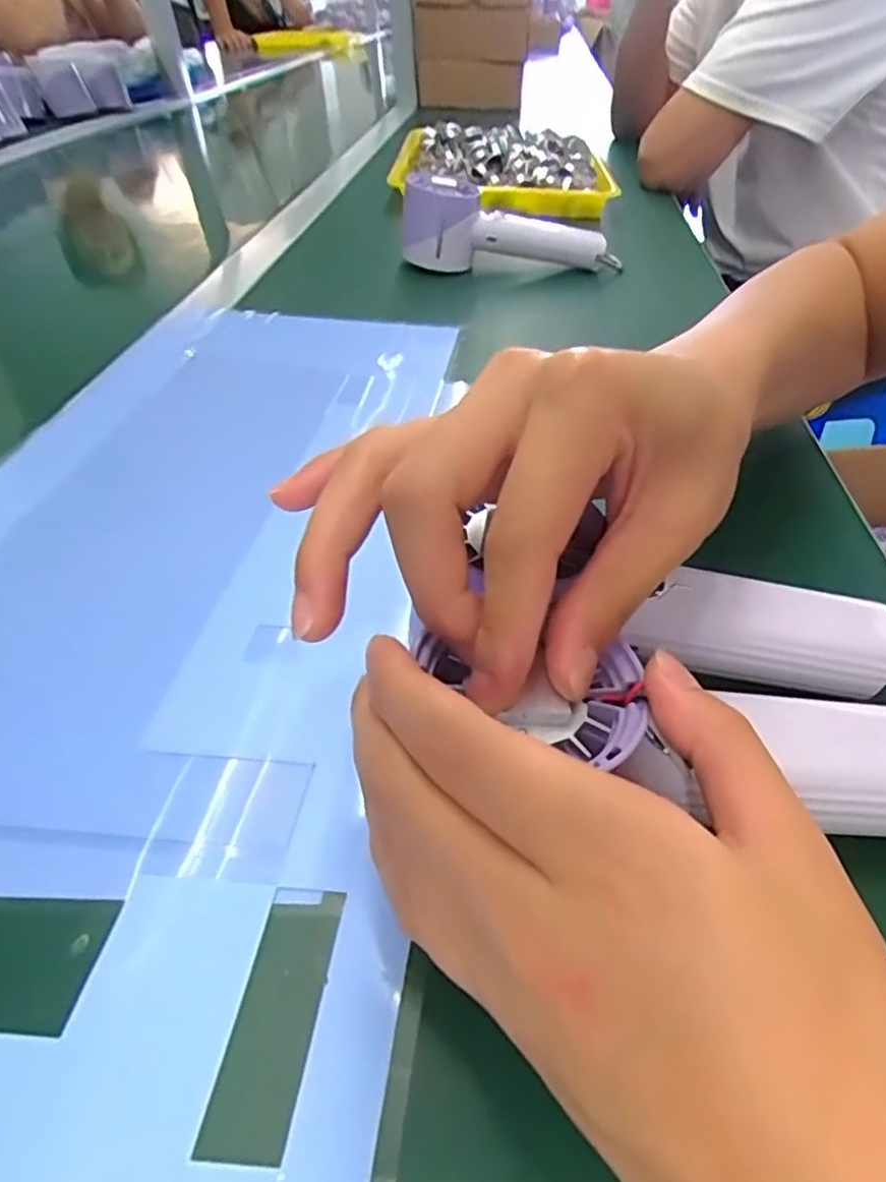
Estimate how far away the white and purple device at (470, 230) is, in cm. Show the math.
Endpoints: (402, 218), (617, 263)
Real size: about 19.4 cm
Apparent size = sqrt((617 - 402)^2 + (263 - 218)^2) = 220 px
Focal length: about 670 px
Depth = focal length * real size / apparent size = 670 * 19.4 / 220 = 59.1 cm
